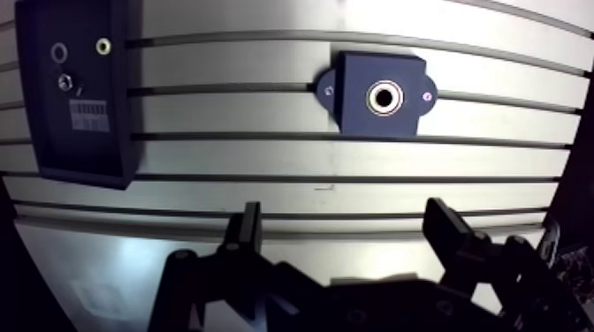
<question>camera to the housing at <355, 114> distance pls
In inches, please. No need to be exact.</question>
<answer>12 inches.</answer>
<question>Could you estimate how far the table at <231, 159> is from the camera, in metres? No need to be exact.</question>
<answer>0.35 metres.</answer>
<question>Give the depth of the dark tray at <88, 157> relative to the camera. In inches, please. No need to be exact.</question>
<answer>14 inches.</answer>
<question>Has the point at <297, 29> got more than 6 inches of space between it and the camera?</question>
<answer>Yes.</answer>
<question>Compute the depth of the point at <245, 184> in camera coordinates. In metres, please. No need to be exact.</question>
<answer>0.37 metres.</answer>
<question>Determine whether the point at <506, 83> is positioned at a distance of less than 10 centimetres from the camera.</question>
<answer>No.</answer>
